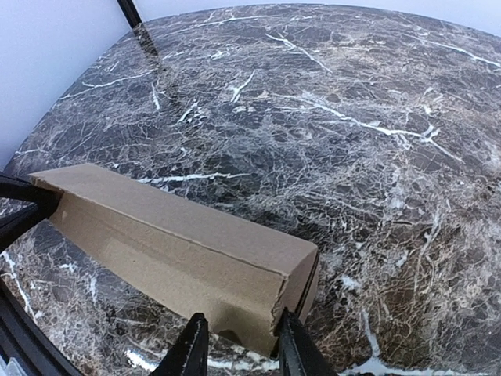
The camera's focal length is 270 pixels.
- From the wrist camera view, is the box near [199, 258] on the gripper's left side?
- yes
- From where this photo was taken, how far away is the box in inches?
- 4 inches.
